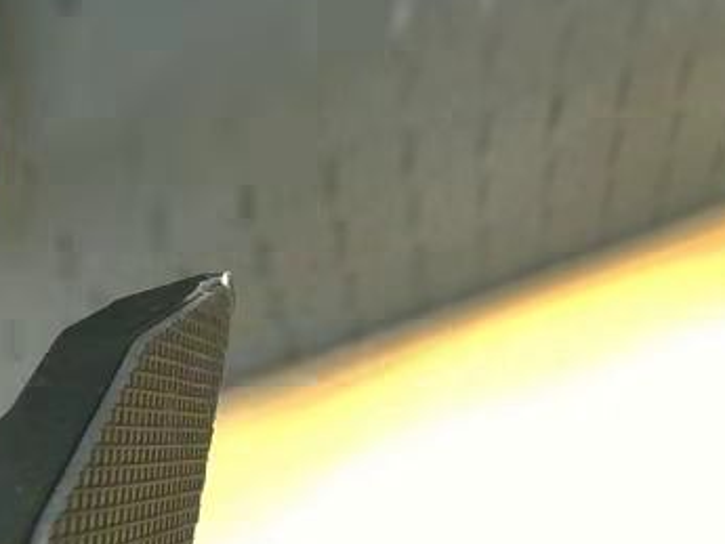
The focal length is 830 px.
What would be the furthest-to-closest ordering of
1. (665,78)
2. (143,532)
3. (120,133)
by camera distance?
(665,78)
(120,133)
(143,532)

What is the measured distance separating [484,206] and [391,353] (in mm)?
62

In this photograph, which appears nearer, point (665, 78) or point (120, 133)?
point (120, 133)

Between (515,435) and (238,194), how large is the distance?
118 millimetres

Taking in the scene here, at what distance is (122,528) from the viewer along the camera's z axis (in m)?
0.073

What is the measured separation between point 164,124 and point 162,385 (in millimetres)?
120

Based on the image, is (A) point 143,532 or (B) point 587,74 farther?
(B) point 587,74

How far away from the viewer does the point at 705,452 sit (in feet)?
0.830

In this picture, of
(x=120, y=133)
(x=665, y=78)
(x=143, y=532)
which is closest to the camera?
(x=143, y=532)

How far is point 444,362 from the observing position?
10.94 inches

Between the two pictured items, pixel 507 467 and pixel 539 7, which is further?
pixel 507 467

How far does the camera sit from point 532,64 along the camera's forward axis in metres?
0.212

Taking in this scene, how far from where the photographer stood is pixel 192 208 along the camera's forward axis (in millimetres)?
215

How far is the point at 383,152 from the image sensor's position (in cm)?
22.1

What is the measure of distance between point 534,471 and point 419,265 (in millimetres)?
74

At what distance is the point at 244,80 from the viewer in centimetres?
18.9

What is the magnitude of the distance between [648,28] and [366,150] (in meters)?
0.084

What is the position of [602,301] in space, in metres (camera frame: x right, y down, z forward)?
(0.084, 0.010, 0.283)

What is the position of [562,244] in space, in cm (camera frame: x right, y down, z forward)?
(7.0, -1.0, 28.2)

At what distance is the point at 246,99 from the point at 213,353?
0.107 m

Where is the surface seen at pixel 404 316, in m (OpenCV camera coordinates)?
(0.015, 0.015, 0.284)

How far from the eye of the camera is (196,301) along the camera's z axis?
9.3 centimetres

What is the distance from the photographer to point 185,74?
0.599ft
